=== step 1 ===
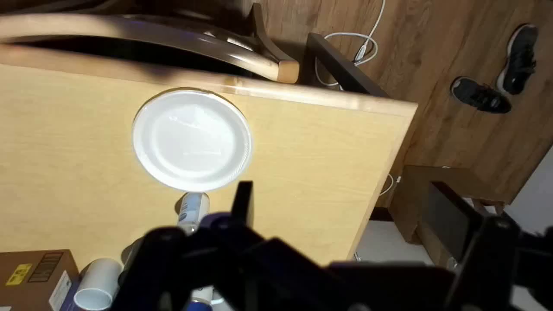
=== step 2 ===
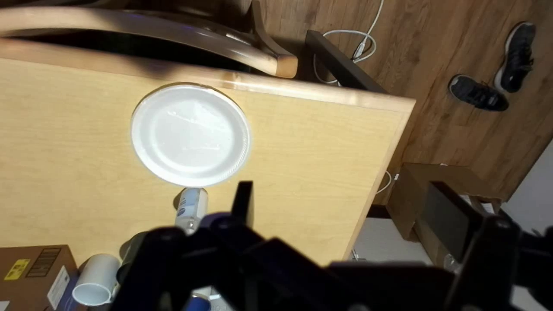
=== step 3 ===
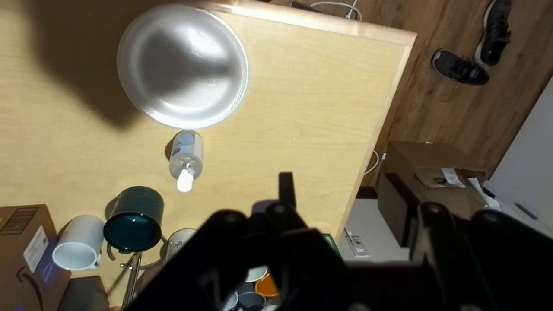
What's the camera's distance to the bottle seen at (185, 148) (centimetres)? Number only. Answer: 55.9
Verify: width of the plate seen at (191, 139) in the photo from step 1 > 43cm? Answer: no
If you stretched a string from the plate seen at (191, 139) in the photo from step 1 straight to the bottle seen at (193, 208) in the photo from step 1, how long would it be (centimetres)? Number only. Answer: 13.8
